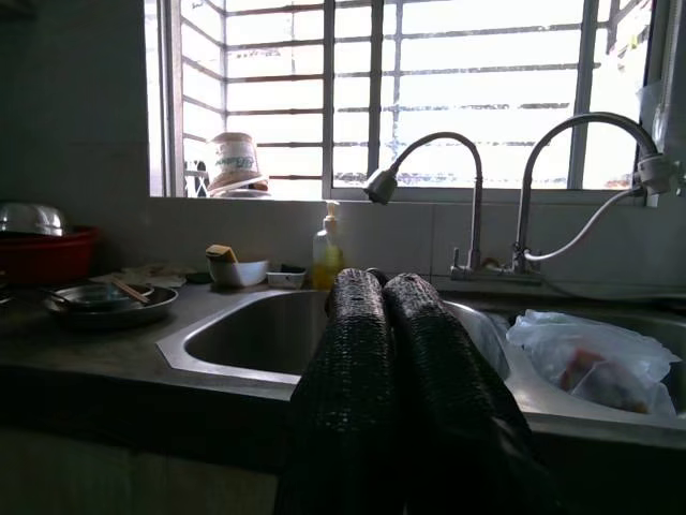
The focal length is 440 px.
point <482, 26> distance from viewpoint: 97.9 cm
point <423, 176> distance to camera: 100.5 cm
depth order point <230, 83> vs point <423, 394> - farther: Point <230, 83>
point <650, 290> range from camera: 84.0 cm
